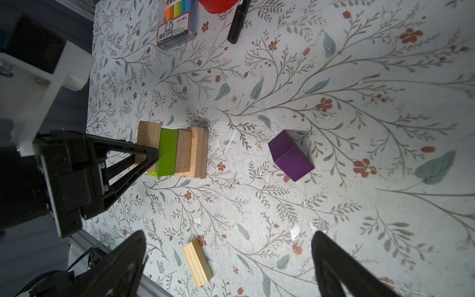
The span of the purple block at x=291, y=160 from edge to edge is 30 millimeters.
Of the lime-green brick at x=169, y=135 and the purple block at x=291, y=160, the camera is closer to the purple block.
The black marker at x=241, y=10 sits 247 millimeters from the camera.
